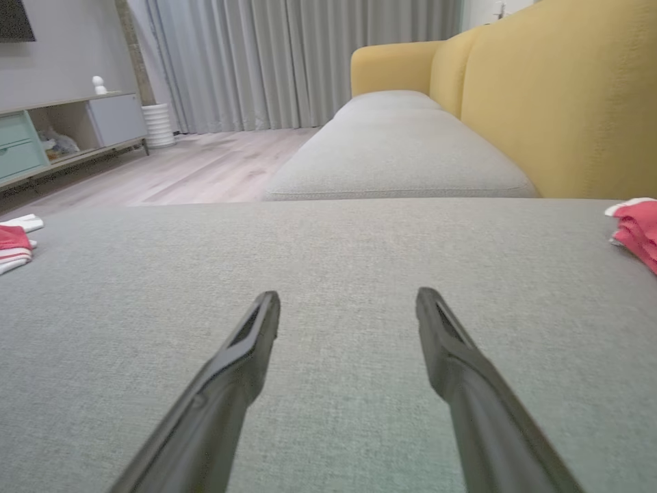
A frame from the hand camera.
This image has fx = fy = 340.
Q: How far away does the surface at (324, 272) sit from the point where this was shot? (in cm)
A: 28.8 centimeters
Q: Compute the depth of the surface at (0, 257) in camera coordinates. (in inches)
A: 14.3 inches
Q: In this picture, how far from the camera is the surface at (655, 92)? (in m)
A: 0.458 meters
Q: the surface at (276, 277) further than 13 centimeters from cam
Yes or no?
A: yes
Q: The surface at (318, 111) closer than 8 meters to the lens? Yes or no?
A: yes
